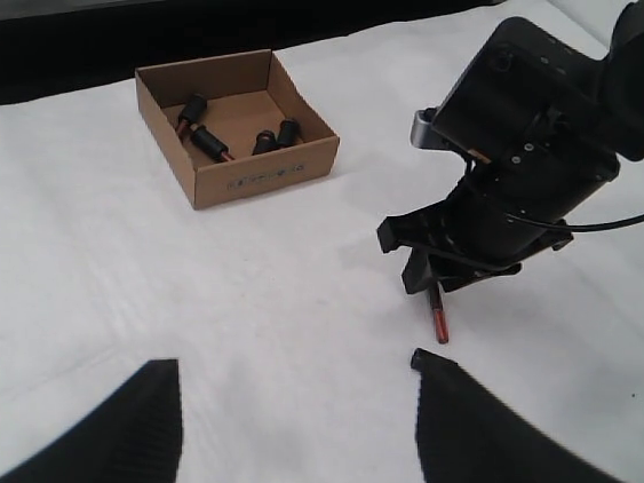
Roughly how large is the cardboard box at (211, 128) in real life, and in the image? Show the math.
Physical span ≈ 15.6 cm
Edge pixels: (156, 142), (306, 104)
Span in pixels = √((306 - 156)² + (142 - 104)²) = 155 px
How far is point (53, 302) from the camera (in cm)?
44.6
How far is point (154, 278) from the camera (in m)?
0.474
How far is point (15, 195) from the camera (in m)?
0.502
